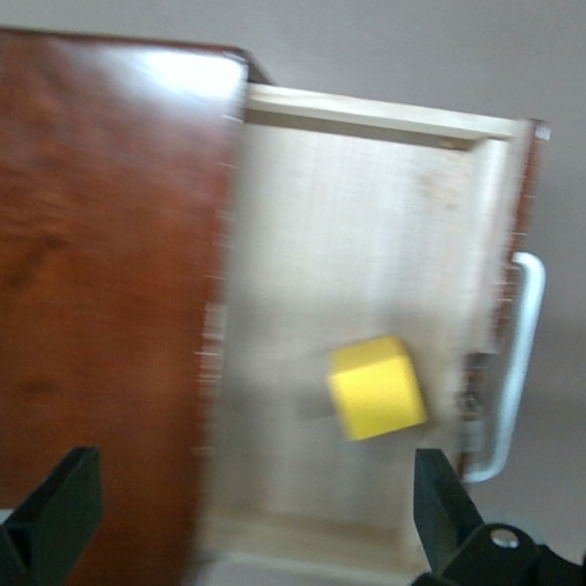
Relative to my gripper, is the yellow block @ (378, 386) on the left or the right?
right
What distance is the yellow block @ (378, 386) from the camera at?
354 millimeters
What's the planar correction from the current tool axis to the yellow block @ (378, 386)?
69 millimeters to the right, then 37 millimeters down
